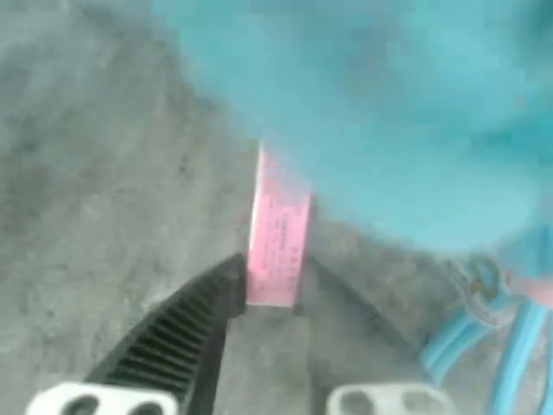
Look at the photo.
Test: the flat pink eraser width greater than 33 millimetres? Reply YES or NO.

NO

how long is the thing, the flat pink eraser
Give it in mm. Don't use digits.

Forty-three millimetres

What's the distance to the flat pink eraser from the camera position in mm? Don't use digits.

One hundred sixteen millimetres

